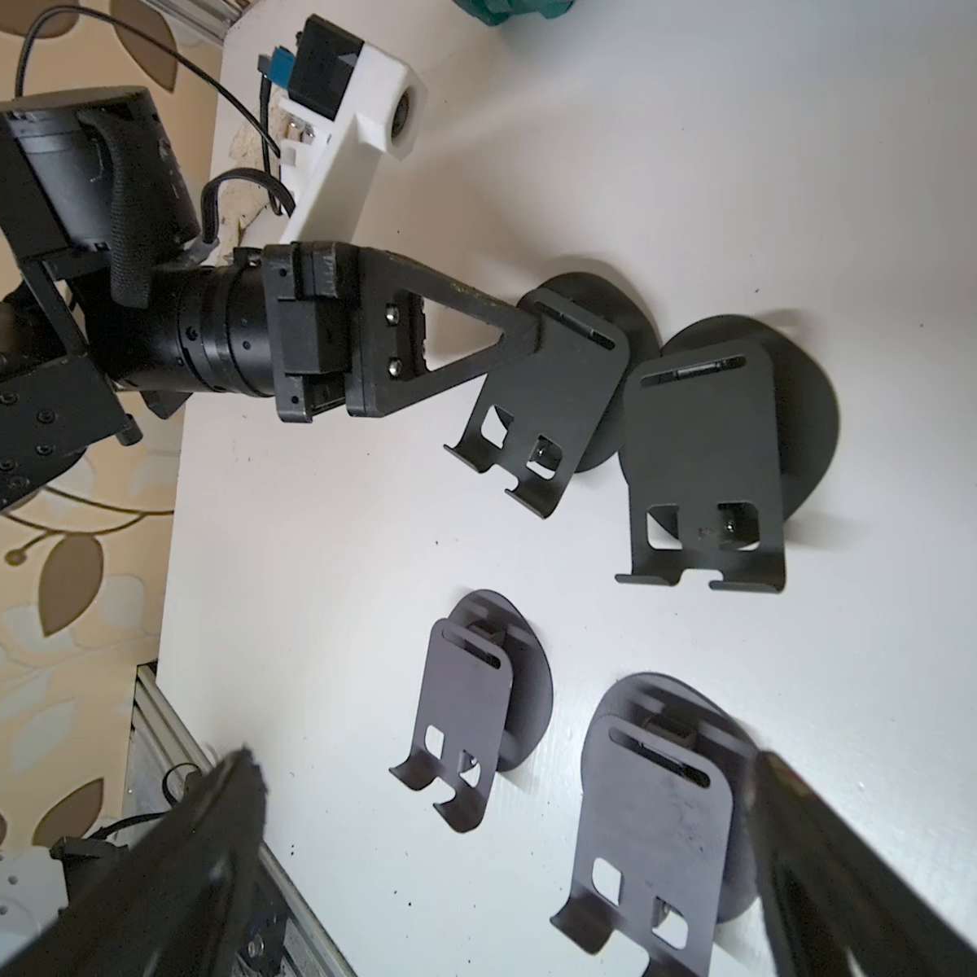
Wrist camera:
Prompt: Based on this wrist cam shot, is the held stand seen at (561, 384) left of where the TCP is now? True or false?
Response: False

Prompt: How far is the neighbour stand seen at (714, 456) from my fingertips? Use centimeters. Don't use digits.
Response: Fifteen centimetres

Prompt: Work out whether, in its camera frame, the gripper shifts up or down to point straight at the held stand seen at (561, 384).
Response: Up

